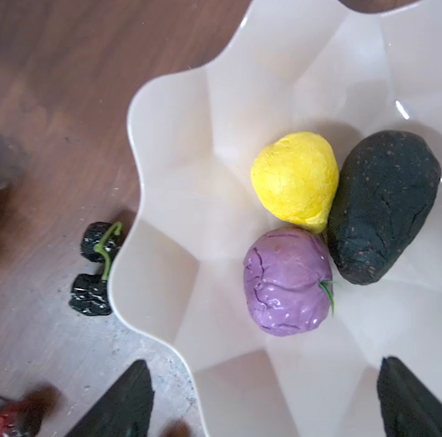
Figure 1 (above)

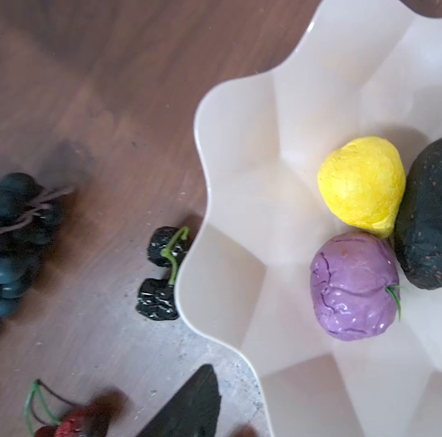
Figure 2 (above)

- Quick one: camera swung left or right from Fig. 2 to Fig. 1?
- right
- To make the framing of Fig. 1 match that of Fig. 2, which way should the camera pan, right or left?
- left
